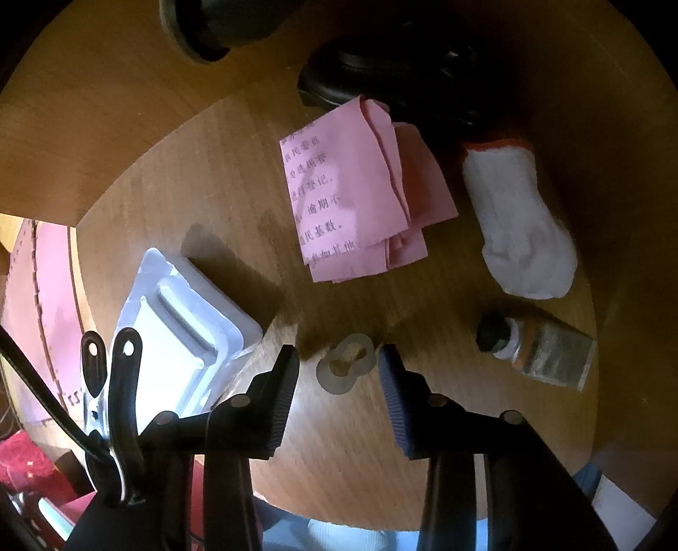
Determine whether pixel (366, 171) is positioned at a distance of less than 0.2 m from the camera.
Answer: Yes.
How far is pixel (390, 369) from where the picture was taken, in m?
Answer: 0.097 m.
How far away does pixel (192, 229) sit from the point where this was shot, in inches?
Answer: 5.5 in.
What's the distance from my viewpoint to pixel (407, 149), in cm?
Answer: 9.5 cm.
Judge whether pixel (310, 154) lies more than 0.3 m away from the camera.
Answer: No.
